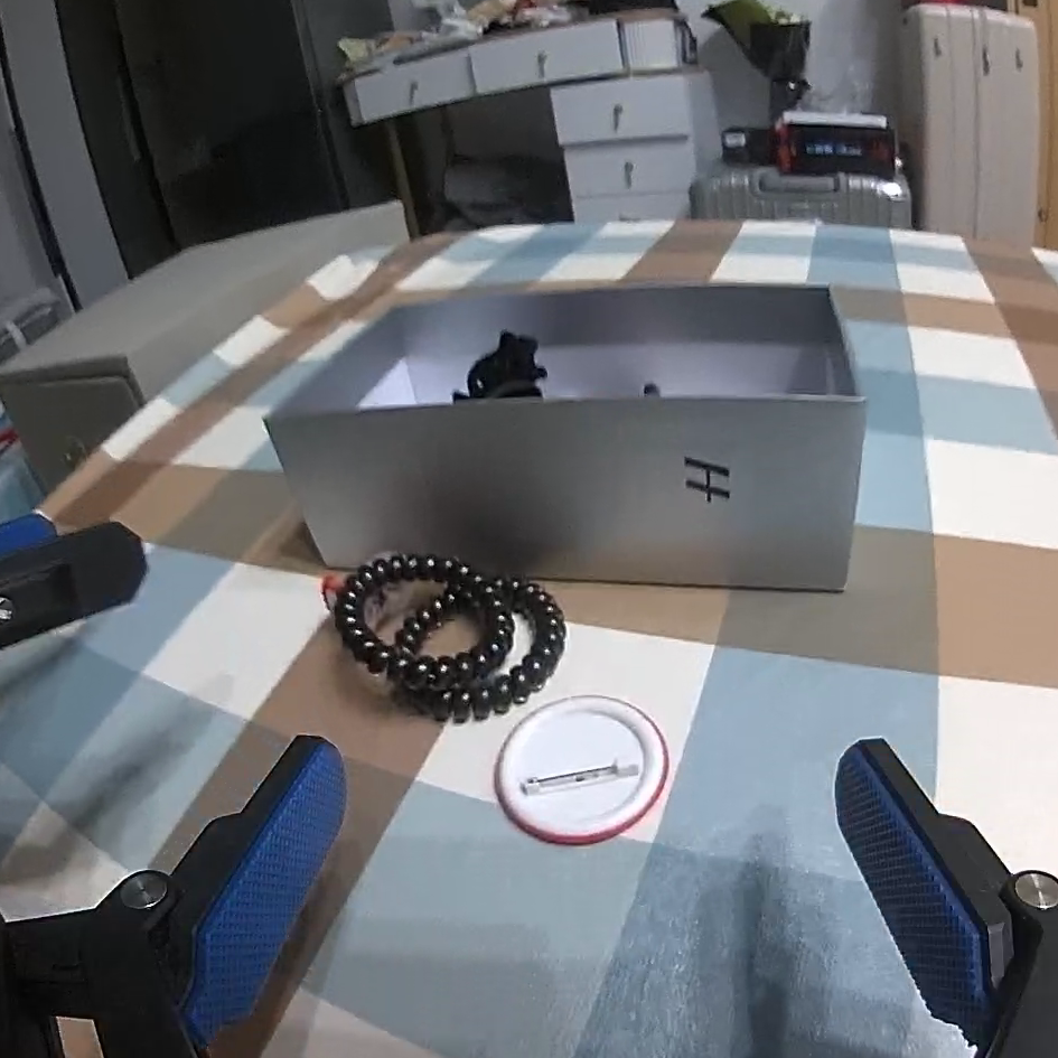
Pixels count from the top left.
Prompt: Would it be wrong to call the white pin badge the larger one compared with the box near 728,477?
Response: yes

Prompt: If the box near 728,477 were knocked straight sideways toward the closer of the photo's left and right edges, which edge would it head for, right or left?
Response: right

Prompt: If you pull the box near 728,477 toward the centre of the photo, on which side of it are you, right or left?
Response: left

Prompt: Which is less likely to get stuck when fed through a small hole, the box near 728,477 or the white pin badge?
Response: the white pin badge

